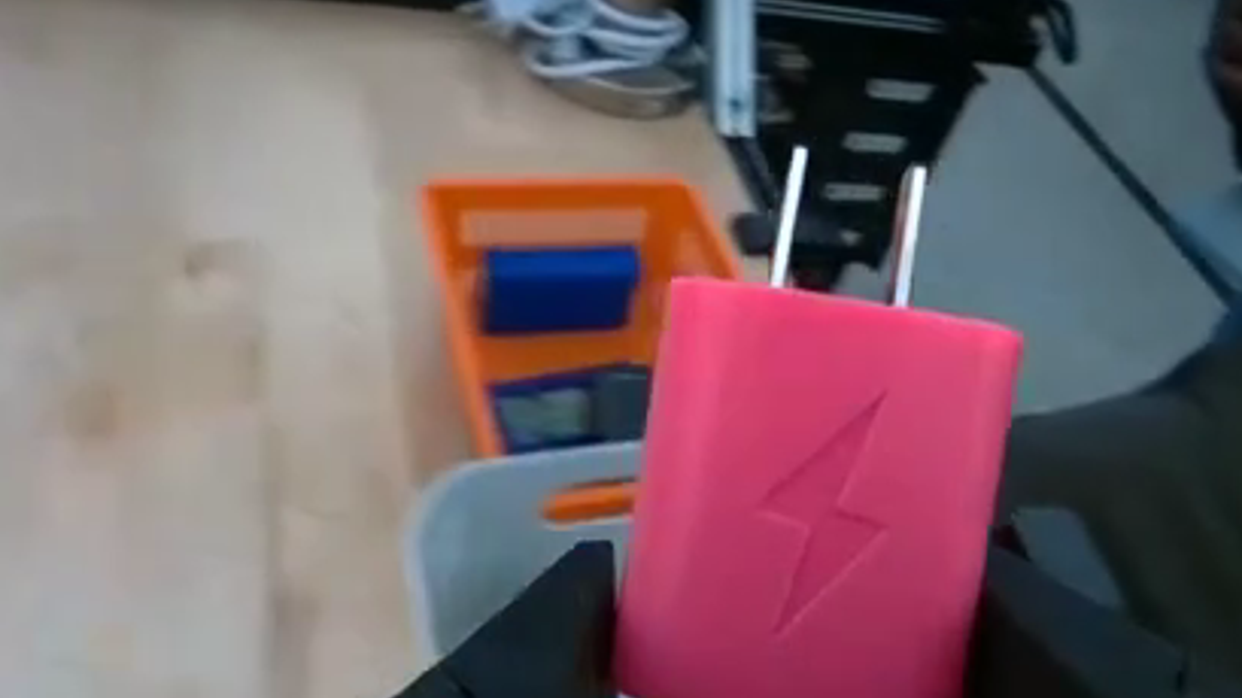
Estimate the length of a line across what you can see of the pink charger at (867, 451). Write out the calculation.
Physical size ~ 3.2 cm
Edge pixels: (650, 418), (998, 472)
Size in pixels = sqrt((998 - 650)**2 + (472 - 418)**2) = 352 px
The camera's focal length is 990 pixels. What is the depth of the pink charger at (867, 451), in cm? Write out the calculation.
Depth = focal length * physical size / size in pixels = 990 * 3.2 / 352 = 9.0 cm
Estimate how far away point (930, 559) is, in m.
0.088
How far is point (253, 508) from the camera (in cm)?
32.0
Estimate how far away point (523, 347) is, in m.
0.393
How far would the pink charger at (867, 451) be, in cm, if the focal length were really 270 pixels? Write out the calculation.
Depth = focal length * physical size / size in pixels = 270 * 3.2 / 352 = 2.5 cm
